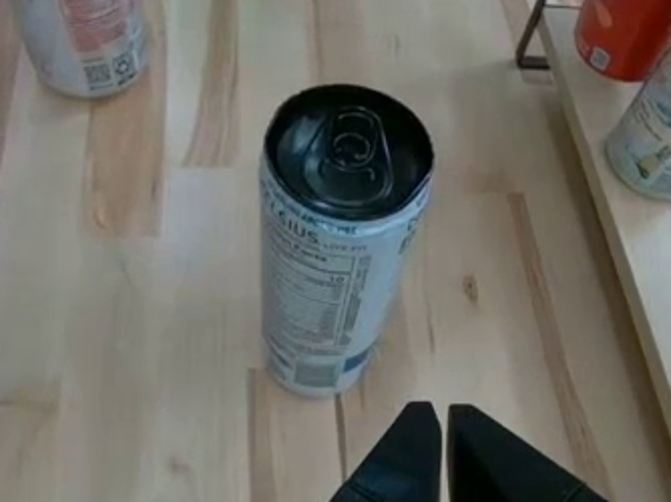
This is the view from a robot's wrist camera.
Query: Give me the width of the slim dark-topped can at 346,169, please.
Result: Around 5.0 cm across.
Query: Ranking the silver can at 79,11 and the slim dark-topped can at 346,169 by distance from the camera, which comes out farther?
Result: That's the silver can.
Query: The silver can at 79,11 from the slim dark-topped can at 346,169, distance?
Result: Straight line: 23.1 cm.
